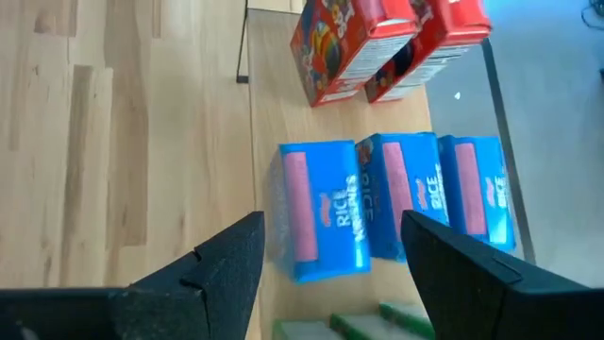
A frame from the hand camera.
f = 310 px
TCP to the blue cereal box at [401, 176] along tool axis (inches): 2.5
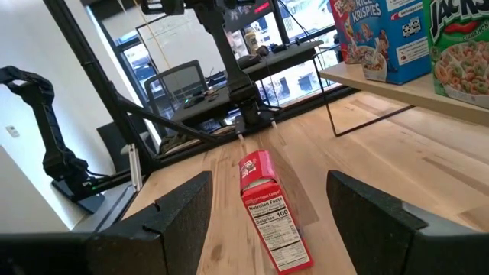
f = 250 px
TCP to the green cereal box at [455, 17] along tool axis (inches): 3.4
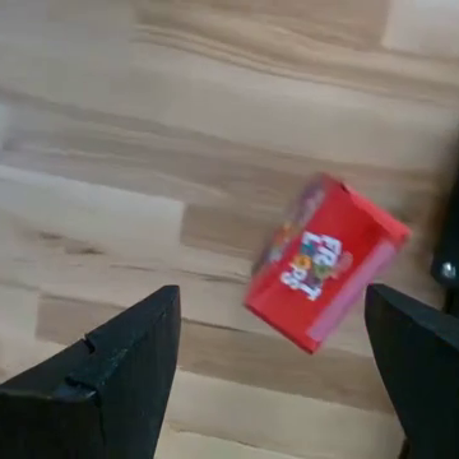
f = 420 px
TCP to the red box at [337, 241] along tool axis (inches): 2.8
